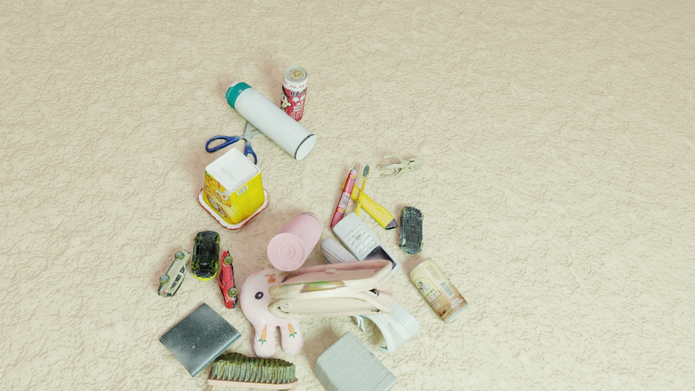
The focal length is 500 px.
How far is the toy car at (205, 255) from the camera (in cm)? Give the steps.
Edges: (207, 230), (204, 281)
Real size parallel to the image plane: about 9.4 cm
Size in the image = sqrt((207 - 204)^2 + (281 - 230)^2) = 51 px
Distance from the camera = focal length * real size / size in the image = 500 * 9.4 / 51 = 92.2 cm
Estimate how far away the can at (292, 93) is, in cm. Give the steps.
Edges: (298, 66), (292, 118)
Real size parallel to the image plane: about 11.5 cm
Size in the image = sqrt((298 - 292)^2 + (118 - 66)^2) = 52 px
Distance from the camera = focal length * real size / size in the image = 500 * 11.5 / 52 = 110.6 cm
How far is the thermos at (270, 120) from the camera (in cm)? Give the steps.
Edges: (229, 87), (310, 151)
Real size parallel to the image plane: about 22.5 cm
Size in the image = sqrt((310 - 229)^2 + (151 - 87)^2) = 103 px
Distance from the camera = focal length * real size / size in the image = 500 * 22.5 / 103 = 109.2 cm
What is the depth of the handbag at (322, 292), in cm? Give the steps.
Edges: (270, 294), (391, 286)
Real size parallel to the image plane: about 18.5 cm
Size in the image = sqrt((391 - 270)^2 + (294 - 286)^2) = 121 px
Distance from the camera = focal length * real size / size in the image = 500 * 18.5 / 121 = 76.4 cm
